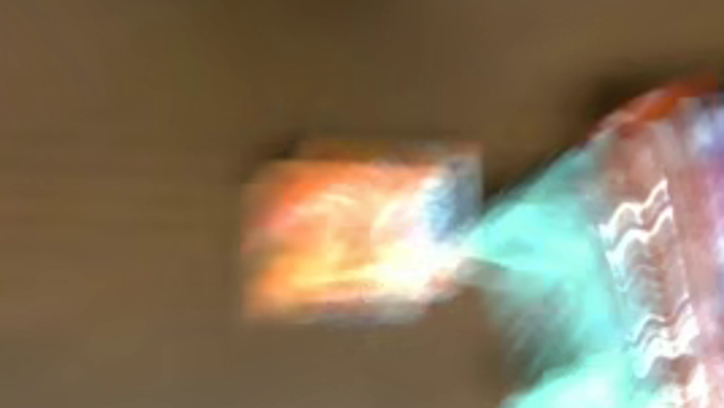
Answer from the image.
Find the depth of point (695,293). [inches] around 13.8in
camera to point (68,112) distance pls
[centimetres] around 37.6cm
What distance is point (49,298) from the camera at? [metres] around 0.360m
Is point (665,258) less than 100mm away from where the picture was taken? no
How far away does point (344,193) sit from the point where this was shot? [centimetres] around 35.3cm
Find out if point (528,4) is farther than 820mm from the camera no
